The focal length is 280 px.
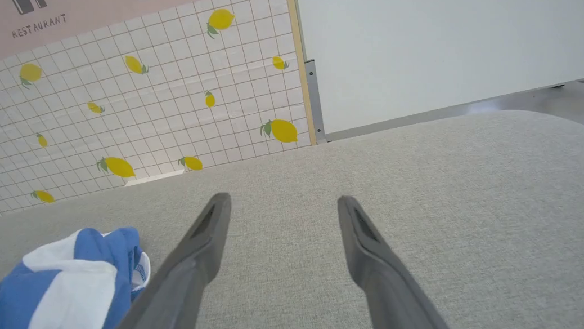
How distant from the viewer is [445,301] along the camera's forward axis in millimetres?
176

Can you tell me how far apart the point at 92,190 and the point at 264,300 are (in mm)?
1021

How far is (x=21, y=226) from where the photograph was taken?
371 mm

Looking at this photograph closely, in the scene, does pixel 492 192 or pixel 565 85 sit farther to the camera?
pixel 565 85

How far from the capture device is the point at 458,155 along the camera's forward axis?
319 mm

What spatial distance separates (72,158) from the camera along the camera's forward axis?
34.75 inches

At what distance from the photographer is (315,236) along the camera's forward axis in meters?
0.24

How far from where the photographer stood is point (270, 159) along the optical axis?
0.41 metres

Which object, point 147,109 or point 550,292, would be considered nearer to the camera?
point 550,292

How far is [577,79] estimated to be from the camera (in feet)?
3.60

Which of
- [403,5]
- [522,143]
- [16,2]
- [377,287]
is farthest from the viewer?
[403,5]

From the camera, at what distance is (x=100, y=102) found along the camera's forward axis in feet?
2.66

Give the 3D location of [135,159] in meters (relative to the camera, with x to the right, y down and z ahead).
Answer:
(-0.526, -0.018, 0.907)

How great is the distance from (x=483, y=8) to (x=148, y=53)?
106.7 centimetres

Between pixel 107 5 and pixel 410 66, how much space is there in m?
0.96

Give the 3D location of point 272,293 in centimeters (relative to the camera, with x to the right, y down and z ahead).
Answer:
(-1.4, 9.5, 19.9)

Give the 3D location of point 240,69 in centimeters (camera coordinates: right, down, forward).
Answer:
(-14.8, -27.5, 80.7)

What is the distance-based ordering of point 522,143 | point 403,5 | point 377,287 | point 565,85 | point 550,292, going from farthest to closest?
point 565,85
point 403,5
point 522,143
point 550,292
point 377,287

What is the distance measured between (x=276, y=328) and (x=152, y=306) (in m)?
0.14

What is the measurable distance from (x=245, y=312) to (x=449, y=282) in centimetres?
14.0

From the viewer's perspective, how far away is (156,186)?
15.69 inches

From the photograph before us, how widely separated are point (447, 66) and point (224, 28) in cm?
78.5
